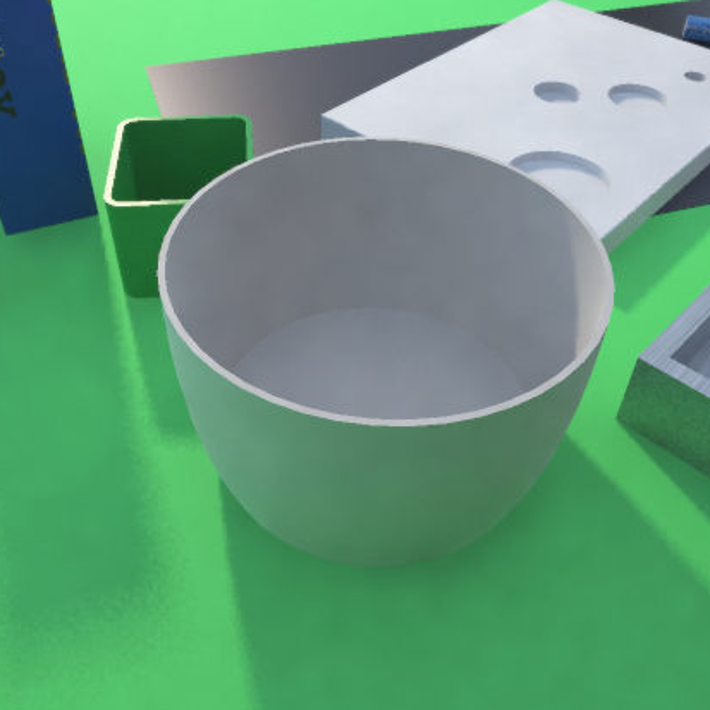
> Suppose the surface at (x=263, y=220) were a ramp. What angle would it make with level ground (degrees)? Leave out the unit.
87
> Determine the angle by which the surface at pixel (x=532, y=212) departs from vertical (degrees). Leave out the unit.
1
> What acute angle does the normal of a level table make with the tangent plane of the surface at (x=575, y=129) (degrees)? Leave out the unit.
90
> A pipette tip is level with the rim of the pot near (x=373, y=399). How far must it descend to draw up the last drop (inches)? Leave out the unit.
2.7
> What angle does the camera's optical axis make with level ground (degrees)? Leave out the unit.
46
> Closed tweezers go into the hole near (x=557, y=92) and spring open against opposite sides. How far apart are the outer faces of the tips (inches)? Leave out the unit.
1.0
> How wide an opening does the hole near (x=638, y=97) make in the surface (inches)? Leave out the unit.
1.2
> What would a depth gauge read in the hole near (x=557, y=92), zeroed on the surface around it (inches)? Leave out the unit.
0.3
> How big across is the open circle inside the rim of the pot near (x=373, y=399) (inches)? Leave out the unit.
4.8
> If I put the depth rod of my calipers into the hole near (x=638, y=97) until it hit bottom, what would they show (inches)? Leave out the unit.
0.2
